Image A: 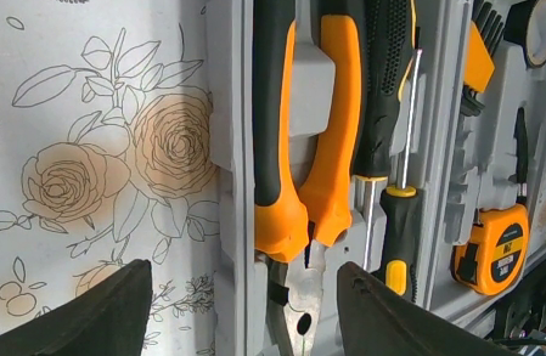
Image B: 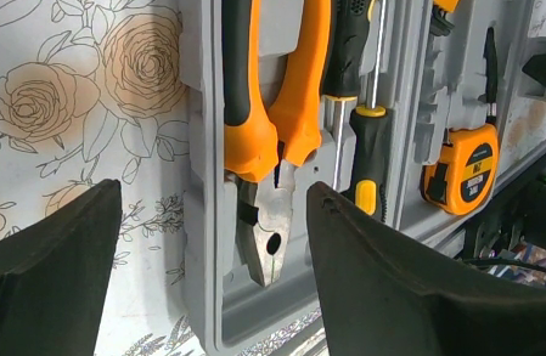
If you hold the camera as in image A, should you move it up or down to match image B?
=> down
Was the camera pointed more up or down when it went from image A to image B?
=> down
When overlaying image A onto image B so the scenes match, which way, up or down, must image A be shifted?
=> up
